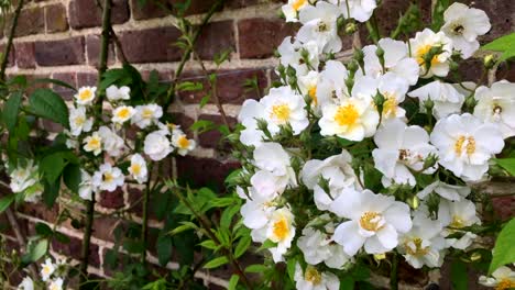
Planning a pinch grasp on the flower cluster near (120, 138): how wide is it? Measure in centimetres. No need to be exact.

That'd be about 22 cm.

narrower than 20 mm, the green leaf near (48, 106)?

no

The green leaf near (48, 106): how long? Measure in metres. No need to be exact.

Approximately 0.08 m.

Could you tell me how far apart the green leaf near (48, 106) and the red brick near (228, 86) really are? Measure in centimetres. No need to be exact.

I'd say 31 cm.

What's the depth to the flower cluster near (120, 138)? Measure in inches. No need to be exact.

66 in.

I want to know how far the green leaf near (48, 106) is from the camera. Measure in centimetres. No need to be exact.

Roughly 161 cm from the viewpoint.

